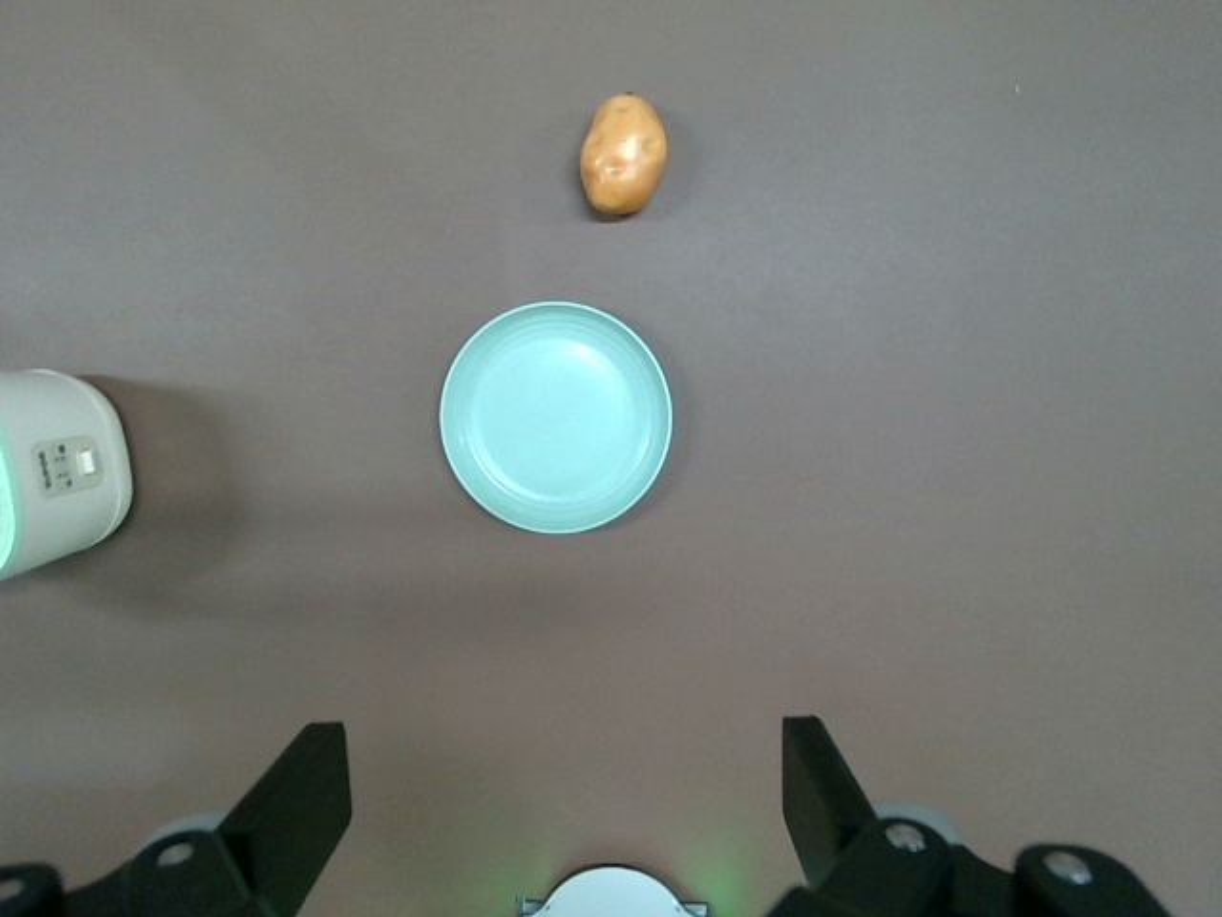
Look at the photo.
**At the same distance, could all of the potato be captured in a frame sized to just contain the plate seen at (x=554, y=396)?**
Yes

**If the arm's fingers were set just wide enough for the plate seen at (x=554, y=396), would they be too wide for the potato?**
Yes

